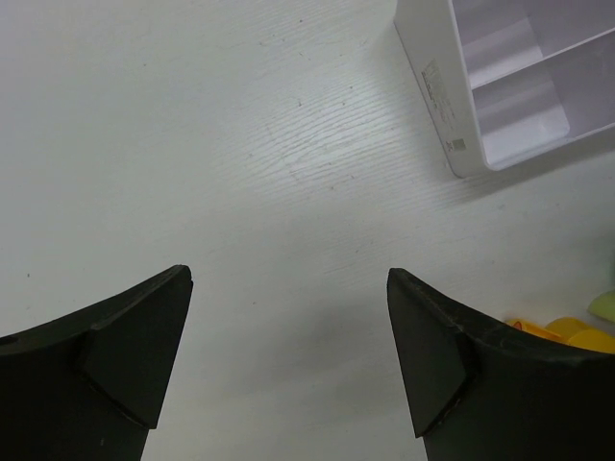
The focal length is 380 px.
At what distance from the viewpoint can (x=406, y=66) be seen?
0.973 ft

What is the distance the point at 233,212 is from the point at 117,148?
120mm

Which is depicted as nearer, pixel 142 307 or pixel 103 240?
pixel 142 307

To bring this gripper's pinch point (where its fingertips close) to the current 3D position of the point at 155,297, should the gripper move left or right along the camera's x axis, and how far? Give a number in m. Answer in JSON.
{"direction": "left", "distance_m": 0.040}

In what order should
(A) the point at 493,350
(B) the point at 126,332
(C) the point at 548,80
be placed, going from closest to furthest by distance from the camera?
(A) the point at 493,350 < (B) the point at 126,332 < (C) the point at 548,80

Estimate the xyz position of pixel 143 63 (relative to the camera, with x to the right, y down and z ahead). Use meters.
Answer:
(-0.136, -0.147, 0.324)

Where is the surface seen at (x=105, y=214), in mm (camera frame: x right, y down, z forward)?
(-175, -17, 336)

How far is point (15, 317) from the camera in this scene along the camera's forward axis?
355 millimetres

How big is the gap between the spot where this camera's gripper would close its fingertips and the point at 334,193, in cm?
17.1

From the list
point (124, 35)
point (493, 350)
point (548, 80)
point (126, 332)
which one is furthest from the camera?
point (124, 35)

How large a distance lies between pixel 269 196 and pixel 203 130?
0.081m

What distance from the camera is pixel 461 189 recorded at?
0.972 feet

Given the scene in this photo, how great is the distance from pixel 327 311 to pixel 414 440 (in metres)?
0.130

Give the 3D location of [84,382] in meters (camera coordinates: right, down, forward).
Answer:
(-0.046, 0.032, 0.080)

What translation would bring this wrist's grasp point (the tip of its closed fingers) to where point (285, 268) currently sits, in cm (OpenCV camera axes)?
(-0.7, 1.2, 16.8)

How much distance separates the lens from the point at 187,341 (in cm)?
33.3

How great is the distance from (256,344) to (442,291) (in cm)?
16.2

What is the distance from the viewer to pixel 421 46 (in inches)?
9.96

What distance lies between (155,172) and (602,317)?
14.61 inches

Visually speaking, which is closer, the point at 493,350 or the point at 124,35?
the point at 493,350

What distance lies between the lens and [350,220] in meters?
0.309

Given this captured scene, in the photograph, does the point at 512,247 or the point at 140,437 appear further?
the point at 512,247

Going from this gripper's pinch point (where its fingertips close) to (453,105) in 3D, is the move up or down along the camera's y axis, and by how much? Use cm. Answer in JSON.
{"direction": "up", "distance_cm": 9.8}

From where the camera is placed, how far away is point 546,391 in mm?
52

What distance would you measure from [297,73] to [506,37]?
162 mm

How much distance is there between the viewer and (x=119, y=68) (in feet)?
1.072

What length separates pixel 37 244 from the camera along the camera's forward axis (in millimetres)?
347
